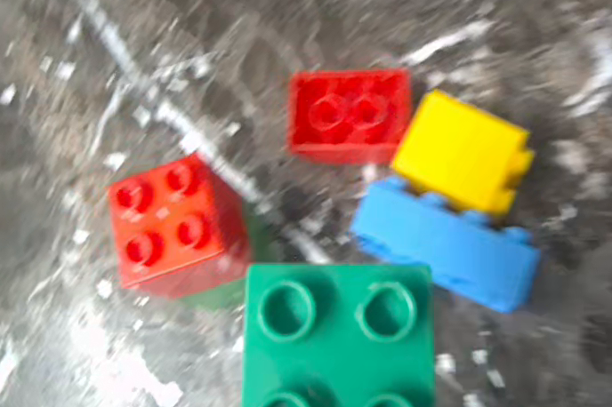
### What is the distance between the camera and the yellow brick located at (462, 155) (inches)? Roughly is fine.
around 9 inches

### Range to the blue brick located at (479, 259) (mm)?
around 209 millimetres

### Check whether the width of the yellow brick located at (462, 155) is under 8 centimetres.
yes

